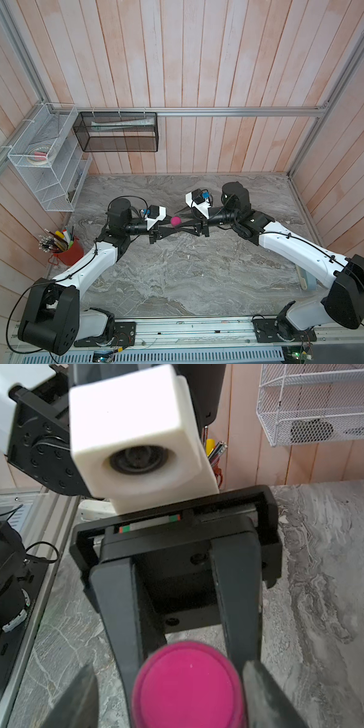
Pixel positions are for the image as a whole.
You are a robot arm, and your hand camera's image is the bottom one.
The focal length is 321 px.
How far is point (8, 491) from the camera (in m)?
0.734
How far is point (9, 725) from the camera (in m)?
0.367
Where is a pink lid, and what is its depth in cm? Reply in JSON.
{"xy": [187, 693], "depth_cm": 8.5}
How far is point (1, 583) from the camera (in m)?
0.395
